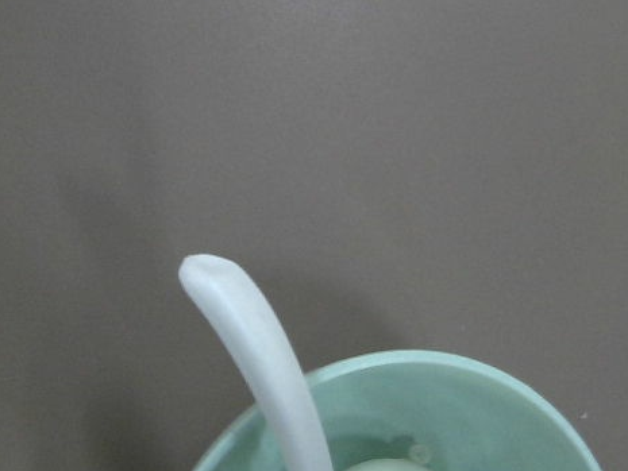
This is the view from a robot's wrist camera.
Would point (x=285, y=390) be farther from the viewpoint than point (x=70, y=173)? No
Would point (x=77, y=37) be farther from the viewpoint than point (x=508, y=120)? No
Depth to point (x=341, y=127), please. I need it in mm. 227mm
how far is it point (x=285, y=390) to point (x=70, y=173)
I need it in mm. 103mm
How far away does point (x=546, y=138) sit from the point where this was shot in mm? 253mm
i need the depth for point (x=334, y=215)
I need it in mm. 224mm
